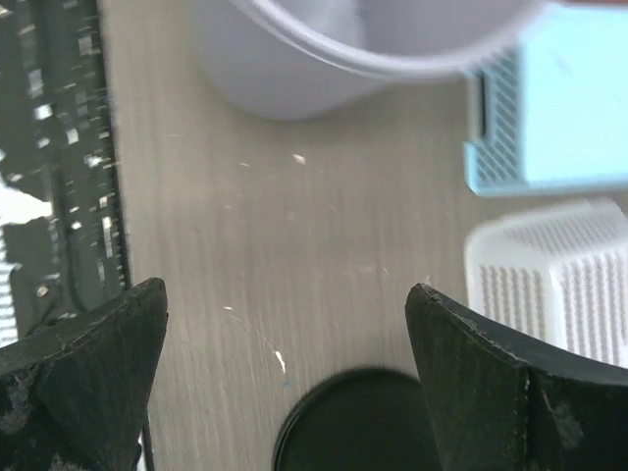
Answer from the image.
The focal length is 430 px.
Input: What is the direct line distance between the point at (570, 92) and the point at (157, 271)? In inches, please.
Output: 19.3
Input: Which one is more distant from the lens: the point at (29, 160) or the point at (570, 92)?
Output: point at (570, 92)
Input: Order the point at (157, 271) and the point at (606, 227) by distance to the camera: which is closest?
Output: point at (157, 271)
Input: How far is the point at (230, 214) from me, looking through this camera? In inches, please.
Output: 18.1
